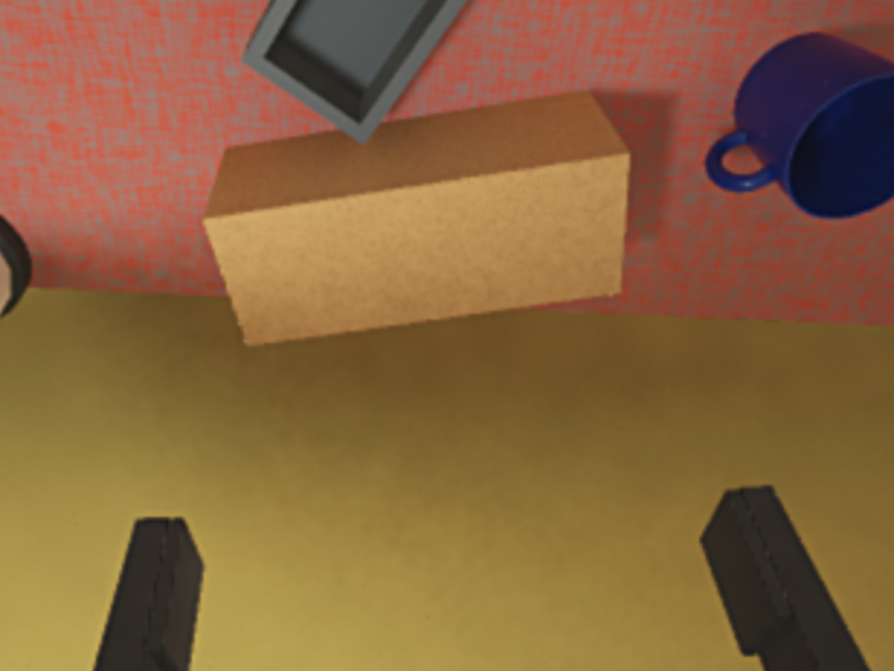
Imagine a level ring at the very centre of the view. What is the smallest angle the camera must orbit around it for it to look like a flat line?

Around 53 degrees

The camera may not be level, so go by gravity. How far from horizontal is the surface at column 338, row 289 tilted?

Around 0 degrees

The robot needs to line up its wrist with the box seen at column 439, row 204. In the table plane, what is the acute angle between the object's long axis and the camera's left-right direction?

Around 6 degrees

